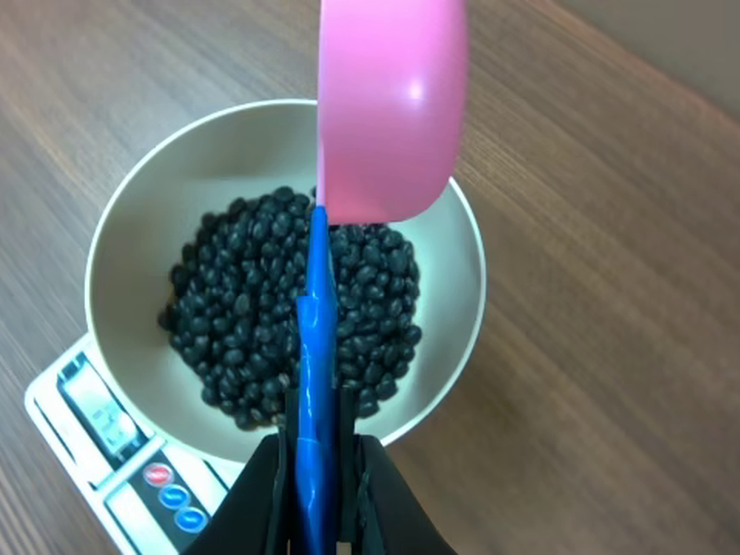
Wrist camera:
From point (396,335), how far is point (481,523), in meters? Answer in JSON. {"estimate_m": 0.112}
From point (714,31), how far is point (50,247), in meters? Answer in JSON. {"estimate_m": 0.469}
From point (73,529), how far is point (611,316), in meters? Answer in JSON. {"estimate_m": 0.332}
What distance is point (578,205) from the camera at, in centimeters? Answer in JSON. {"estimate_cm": 34.3}
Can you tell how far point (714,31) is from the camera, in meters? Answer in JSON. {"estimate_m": 0.357}
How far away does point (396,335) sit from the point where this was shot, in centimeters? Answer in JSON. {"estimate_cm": 25.5}
